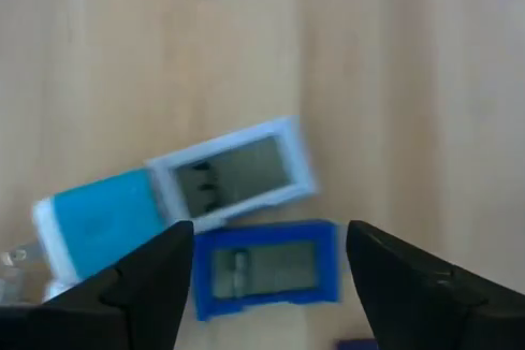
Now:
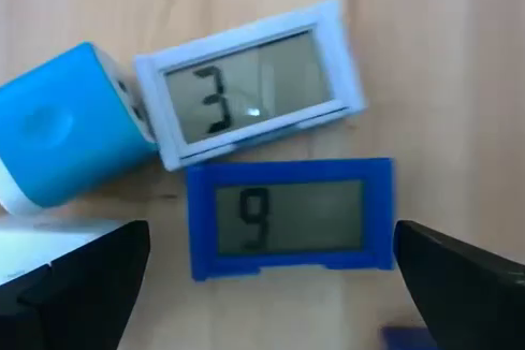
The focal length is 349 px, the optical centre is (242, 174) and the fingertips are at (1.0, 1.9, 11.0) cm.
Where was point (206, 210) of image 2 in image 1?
[206, 268]
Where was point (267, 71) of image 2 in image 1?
[245, 165]
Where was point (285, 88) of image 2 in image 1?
[257, 176]
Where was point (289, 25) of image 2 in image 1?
[259, 132]
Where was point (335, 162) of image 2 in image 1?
[295, 227]
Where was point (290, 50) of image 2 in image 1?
[260, 150]
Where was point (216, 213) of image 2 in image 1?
[213, 269]
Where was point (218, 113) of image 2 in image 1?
[212, 196]
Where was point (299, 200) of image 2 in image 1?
[271, 257]
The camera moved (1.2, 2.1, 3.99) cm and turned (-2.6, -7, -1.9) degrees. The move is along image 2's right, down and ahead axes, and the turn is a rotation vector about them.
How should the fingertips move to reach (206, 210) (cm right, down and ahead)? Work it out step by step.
Match in image 1: (206, 268)
Lens distortion: small
Corrected for the turn = (206, 268) rotated by (2.6, 7, 1.9) degrees = (246, 250)
Parallax in x = 246 - 206 = 40 px
Pixels from centre = 246 - 242 = 4 px
Depth = (focal length · move right - pixels from centre · move ahead) / parallax = (349 · 1.2 - 4 · 3.99) / 40 = (418.8 - 15.96) / 40 = 402.84 / 40 = 10.1 cm
Right of the camera = (x - centre x) · depth / focal length = (206 - 242) · 10.1 / 349 = -1.0 cm
Down from the camera = (y - centre y) · depth / focal length = (210 - 174) · 10.1 / 349 = 1.0 cm
Offset = (right, down, depth) - fingertips = (-1.0, 1.0, 10.1) - (1.0, 1.9, 11.0) = (-2.0, -0.9, -0.9) cm
Would the fingertips close on that exact spot? maybe
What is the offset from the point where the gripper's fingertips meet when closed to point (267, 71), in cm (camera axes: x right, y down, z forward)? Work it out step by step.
Match in image 1: (245, 165)
Lens distortion: small
Corrected for the turn = (245, 165) rotated by (2.6, 7, 1.9) degrees = (289, 150)
Parallax in y = 150 - 71 = 79 px
Pixels from centre = 150 - 174 = -24 px
Depth = (focal length · move down - pixels from centre · move ahead) / parallax = (349 · 2.1 - (-24) · 3.99) / 79 = (732.9 - (-95.76)) / 79 = 828.66 / 79 = 10.5 cm
Right of the camera = (x - centre x) · depth / focal length = (267 - 242) · 10.5 / 349 = 0.8 cm
Down from the camera = (y - centre y) · depth / focal length = (71 - 174) · 10.5 / 349 = -3.1 cm
Offset = (right, down, depth) - fingertips = (0.8, -3.1, 10.5) - (1.0, 1.9, 11.0) = (-0.2, -5.0, -0.5) cm
Would the fingertips close on that exact spot? no
